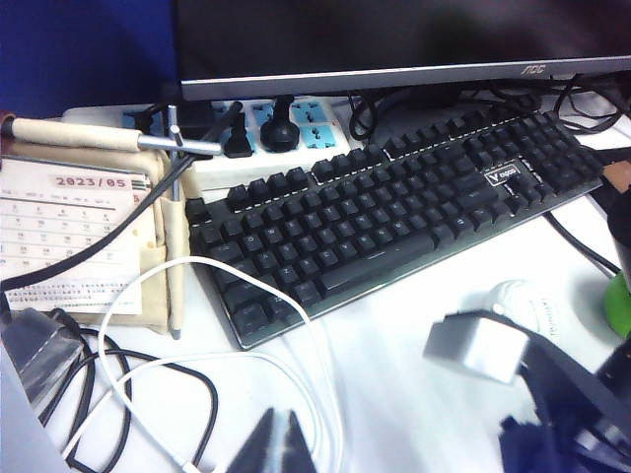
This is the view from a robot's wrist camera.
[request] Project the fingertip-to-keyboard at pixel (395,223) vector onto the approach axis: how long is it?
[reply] 298 millimetres
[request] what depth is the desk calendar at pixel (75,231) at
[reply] 293 millimetres
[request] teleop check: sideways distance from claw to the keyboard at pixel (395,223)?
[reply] 72 millimetres to the right
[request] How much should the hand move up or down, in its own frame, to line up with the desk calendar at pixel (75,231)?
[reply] 59 millimetres down
